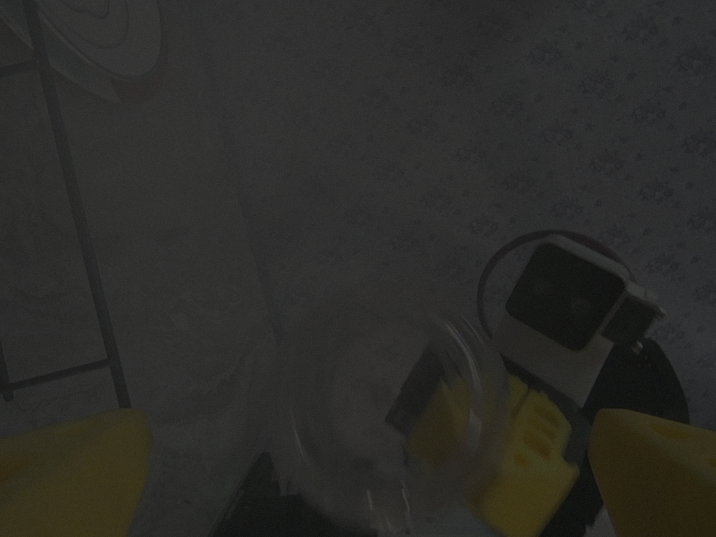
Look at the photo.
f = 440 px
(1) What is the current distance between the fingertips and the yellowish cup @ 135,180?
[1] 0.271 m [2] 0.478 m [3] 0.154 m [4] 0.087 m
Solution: 1
